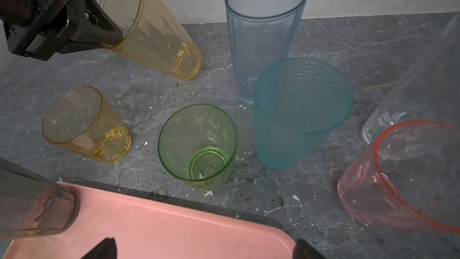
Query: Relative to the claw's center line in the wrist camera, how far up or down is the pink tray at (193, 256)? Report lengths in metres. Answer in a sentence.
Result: Aligning the fingers with the pink tray at (193, 256), as seen in the wrist camera, takes a vertical move of 0.13 meters down.
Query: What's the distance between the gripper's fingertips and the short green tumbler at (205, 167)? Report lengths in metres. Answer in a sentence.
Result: From the fingertips, the distance to the short green tumbler at (205, 167) comes to 0.17 meters.
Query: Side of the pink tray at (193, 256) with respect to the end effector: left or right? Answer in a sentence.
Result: Relative to my fingers, the pink tray at (193, 256) is on my left.
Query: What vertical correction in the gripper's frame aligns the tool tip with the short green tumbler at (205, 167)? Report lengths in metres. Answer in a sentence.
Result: The up/down move of the end effector in its own frame that lines it up with the short green tumbler at (205, 167) is 0.06 meters down.
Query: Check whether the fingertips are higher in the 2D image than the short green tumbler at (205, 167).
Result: No.
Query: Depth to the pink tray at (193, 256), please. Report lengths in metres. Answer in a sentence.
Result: The pink tray at (193, 256) lies at roughly 0.22 meters from the camera.
